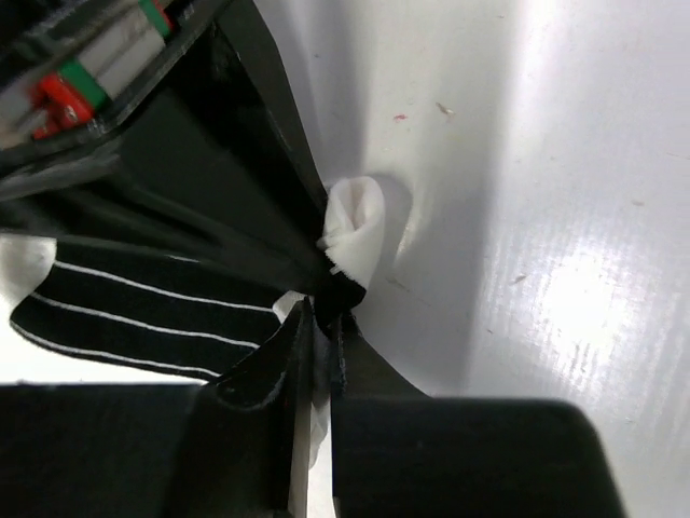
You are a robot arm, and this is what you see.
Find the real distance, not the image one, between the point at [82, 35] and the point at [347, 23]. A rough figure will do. The vector from the point at [82, 35] to the point at [347, 23] has a length of 93 mm.
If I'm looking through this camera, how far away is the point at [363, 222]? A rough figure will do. The range from the camera to the point at [363, 222] is 138 mm.
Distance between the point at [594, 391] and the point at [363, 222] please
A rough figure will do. The real-world distance between the point at [594, 391] and the point at [363, 222] is approximately 91 mm.
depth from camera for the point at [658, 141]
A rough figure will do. The estimated depth of the point at [658, 141] from the camera is 117 mm.
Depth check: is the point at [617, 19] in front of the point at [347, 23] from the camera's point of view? Yes.
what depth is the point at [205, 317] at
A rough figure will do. The point at [205, 317] appears at a camera distance of 177 mm.
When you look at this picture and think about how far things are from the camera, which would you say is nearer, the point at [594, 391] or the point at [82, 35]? Looking at the point at [594, 391] and the point at [82, 35], the camera sits closer to the point at [82, 35].
